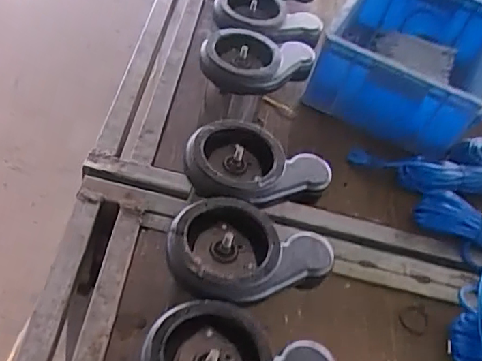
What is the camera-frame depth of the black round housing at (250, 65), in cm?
74.9
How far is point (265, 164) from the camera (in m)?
0.597
